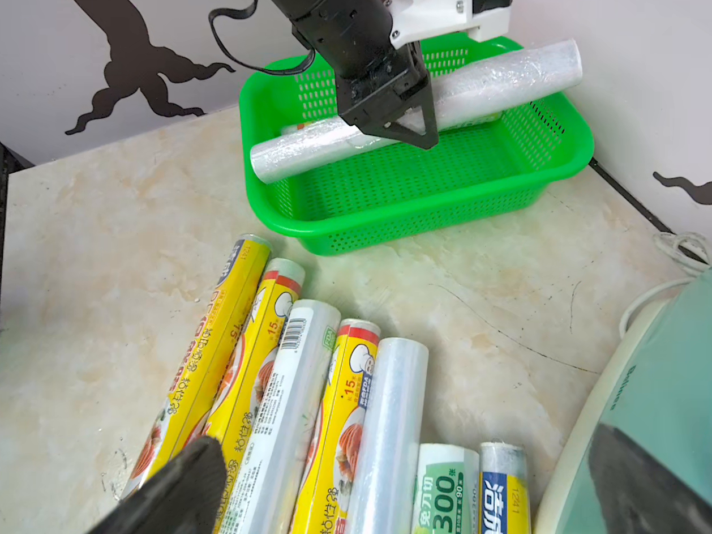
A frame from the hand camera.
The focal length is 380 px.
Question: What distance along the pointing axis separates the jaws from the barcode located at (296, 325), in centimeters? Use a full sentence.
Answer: Projected onto the approach axis, the distance from the fingertips to the barcode located at (296, 325) comes to 21.2 centimeters.

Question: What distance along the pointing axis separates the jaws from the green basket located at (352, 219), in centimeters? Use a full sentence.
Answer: Projected onto the approach axis, the distance from the fingertips to the green basket located at (352, 219) comes to 27.0 centimeters.

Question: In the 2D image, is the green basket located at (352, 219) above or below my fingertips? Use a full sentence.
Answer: The green basket located at (352, 219) appears above the fingertips in the 2D image.

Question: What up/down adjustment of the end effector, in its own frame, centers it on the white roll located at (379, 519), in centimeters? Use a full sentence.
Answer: The up/down move of the end effector in its own frame that lines it up with the white roll located at (379, 519) is 20.3 centimeters down.

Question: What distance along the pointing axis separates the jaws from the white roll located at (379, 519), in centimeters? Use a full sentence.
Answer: Projected onto the approach axis, the distance from the fingertips to the white roll located at (379, 519) comes to 9.6 centimeters.

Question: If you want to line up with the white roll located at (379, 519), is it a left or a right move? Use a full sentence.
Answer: Compared with the jaws, the white roll located at (379, 519) is off to the left.

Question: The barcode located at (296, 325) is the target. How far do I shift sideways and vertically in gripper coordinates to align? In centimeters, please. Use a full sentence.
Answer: To line the gripper up with the barcode located at (296, 325) in its own frame, it should move 10.1 centimeters left and 13.4 centimeters down.

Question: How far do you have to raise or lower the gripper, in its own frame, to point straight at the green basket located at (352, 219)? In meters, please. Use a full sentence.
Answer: In the end effector's frame, the vertical correction needed to align with the green basket located at (352, 219) is 0.062 meters down.

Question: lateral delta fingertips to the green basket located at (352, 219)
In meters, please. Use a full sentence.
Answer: The side offset from the fingertips to the green basket located at (352, 219) works out to 0.053 meters left.

